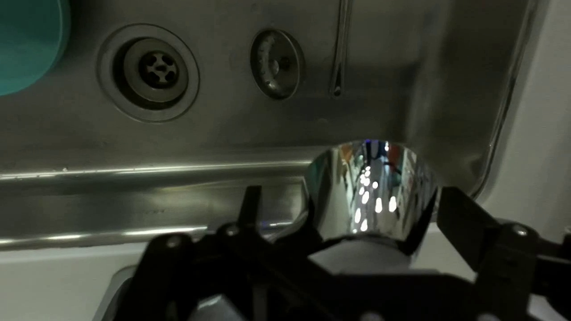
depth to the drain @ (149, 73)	39.1 centimeters
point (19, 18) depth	33.7 centimeters
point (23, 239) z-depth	31.9 centimeters
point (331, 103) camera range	43.2 centimeters
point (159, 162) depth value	43.5 centimeters
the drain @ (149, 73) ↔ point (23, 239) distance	21.5 centimeters
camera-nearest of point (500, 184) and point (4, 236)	point (4, 236)
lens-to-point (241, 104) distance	41.9 centimeters
